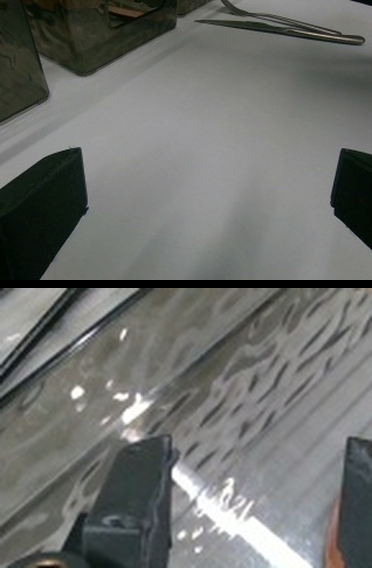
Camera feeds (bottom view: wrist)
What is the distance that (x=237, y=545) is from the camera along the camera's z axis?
0.20m

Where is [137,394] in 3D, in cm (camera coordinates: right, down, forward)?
(-1.6, -1.1, 18.5)

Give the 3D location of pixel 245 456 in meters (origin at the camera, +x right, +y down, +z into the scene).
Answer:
(0.023, 0.011, 0.215)

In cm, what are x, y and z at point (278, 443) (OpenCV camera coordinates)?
(3.6, 0.6, 21.8)

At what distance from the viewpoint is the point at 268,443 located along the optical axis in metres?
0.22

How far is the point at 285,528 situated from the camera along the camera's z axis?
7.85 inches

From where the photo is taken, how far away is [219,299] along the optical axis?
190 millimetres

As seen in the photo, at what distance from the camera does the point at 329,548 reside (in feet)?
0.63

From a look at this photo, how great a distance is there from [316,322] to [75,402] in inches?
3.53

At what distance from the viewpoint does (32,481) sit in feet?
0.55

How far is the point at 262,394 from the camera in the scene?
199mm

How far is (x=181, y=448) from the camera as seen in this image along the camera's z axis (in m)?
0.18

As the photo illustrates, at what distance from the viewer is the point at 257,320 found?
0.531ft

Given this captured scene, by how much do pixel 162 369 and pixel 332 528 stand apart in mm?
81
